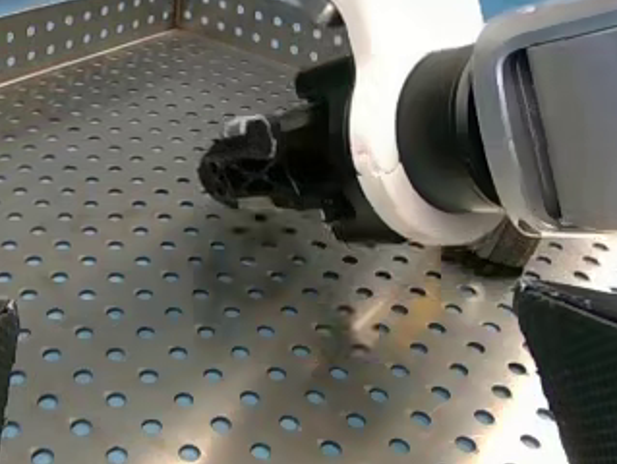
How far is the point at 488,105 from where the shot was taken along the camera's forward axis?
19.8 centimetres

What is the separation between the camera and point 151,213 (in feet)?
1.051

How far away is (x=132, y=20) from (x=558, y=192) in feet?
1.177

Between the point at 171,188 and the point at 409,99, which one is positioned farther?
the point at 171,188

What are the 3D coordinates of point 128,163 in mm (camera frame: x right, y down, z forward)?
(-86, -33, 354)

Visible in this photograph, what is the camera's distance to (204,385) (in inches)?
9.54

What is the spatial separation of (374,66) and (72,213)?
0.465ft

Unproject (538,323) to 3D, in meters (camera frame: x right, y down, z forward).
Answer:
(0.030, 0.012, 0.106)

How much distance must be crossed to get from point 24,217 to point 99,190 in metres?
0.038

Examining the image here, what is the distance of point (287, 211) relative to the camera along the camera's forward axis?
339mm

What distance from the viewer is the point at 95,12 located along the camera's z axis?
452 mm

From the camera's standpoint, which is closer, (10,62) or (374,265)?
(374,265)

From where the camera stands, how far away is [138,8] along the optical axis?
1.588 ft

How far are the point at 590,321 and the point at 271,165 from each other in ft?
0.677

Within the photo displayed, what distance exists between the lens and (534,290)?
10.8 cm

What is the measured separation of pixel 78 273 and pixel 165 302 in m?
0.036

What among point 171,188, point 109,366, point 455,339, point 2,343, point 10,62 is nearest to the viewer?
point 2,343

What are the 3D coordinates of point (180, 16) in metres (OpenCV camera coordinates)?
(-0.089, -0.150, 0.517)

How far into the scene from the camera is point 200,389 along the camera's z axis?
0.240 meters

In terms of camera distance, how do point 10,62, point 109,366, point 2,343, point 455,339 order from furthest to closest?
point 10,62, point 455,339, point 109,366, point 2,343

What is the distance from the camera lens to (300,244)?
0.318 metres

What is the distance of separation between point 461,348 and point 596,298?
0.613 ft
